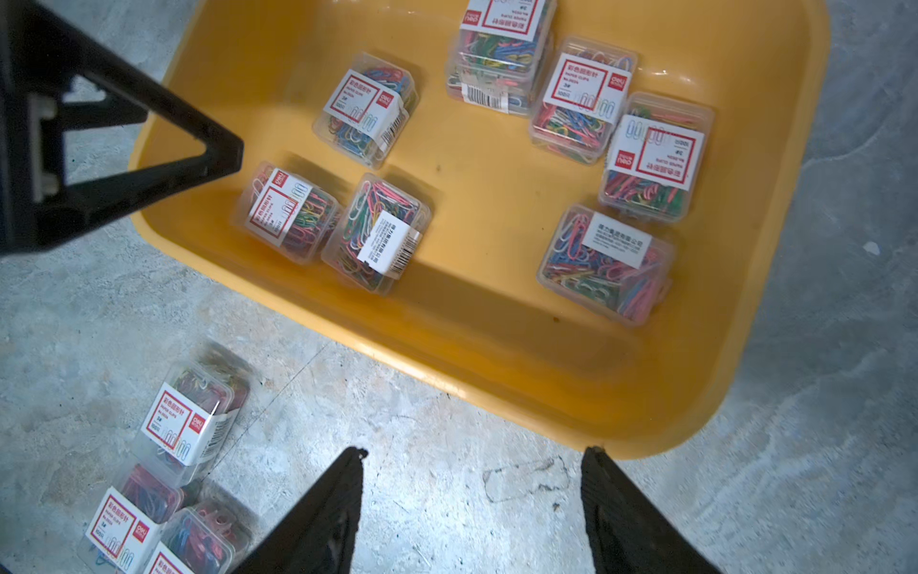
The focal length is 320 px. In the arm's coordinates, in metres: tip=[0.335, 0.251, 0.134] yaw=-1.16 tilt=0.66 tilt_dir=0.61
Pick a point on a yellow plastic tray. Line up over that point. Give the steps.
Yellow plastic tray: at (594, 381)
Spot straight below the gripper: (496, 399)
Offset right in the picture ≈ 0.064 m
Offset up in the picture ≈ 0.014 m
Picture right, in the arm's axes = (cos(yaw), sin(yaw)) = (cos(-1.16), sin(-1.16)) = (0.399, -0.917)
Picture up, in the arm's axes = (-sin(yaw), cos(yaw)) = (0.917, 0.399)
Move = offset right × picture right + offset up × picture up = 0.064 × (0.399, -0.917) + 0.014 × (0.917, 0.399) = (0.038, -0.053) m
Target = tip + move = (0.335, 0.251) + (0.038, -0.053) = (0.373, 0.198) m
Length of the move = √(0.038² + (-0.053)²) = 0.065 m
Lined up before moving (within 0.02 m)? 0.065 ≥ 0.02, so no
